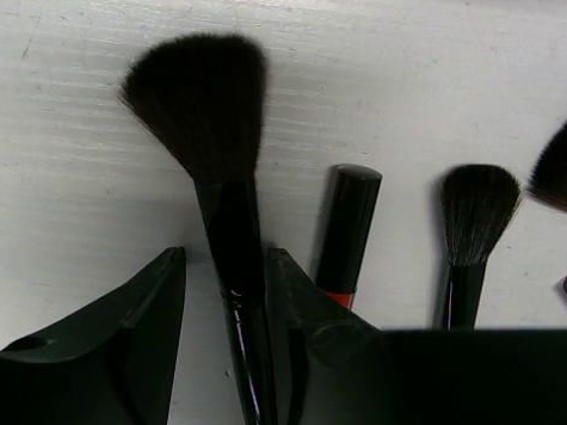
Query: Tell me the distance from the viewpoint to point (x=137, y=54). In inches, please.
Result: around 4.8 in
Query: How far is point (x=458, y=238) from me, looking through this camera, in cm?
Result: around 15.2 cm
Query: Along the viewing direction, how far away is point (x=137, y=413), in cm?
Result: around 7.7 cm
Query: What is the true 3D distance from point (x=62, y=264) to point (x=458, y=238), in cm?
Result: around 12.5 cm
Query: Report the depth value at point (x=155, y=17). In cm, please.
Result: around 12.0 cm
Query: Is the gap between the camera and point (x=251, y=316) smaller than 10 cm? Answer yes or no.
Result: no
